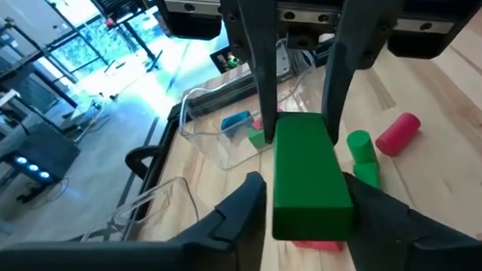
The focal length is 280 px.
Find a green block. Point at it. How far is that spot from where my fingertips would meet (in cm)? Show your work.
Where the fingertips would meet: pixel (301, 188), depth ≈ 11.0 cm
Green block: pixel (313, 204), depth ≈ 8.4 cm
Ahead = object depth - fingertip depth = 8.4 - 11.0 = -2.6 cm
Right of the fingertips ≈ 0.1 cm
Down from the fingertips ≈ 0.1 cm
Total distance = √(ahead² + right² + down²) = √((-2.6)² + 0.1² + 0.1²) = 2.6 cm
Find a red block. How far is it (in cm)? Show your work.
Pixel: (394, 140)
Opposite edges: (381, 151), (416, 117)
Span in pixels = √((416 - 381)² + (151 - 117)²) = 49 px
Actual span ≈ 6.7 cm
Distance = focal length × actual span / span in pixels = 280 × 6.7 / 49 = 38.3 cm
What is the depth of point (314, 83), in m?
0.591
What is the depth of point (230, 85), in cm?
72.2
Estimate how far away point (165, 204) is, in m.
0.531
